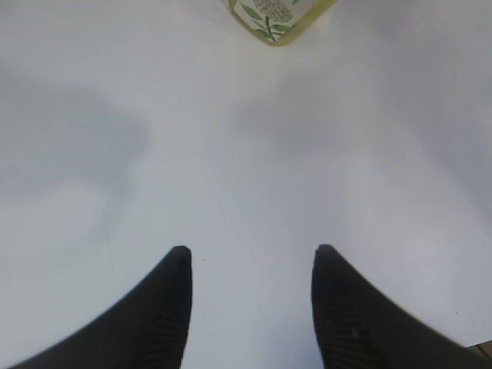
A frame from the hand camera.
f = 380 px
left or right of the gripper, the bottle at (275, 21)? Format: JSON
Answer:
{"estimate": "right"}
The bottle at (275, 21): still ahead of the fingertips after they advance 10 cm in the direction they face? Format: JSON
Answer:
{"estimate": true}
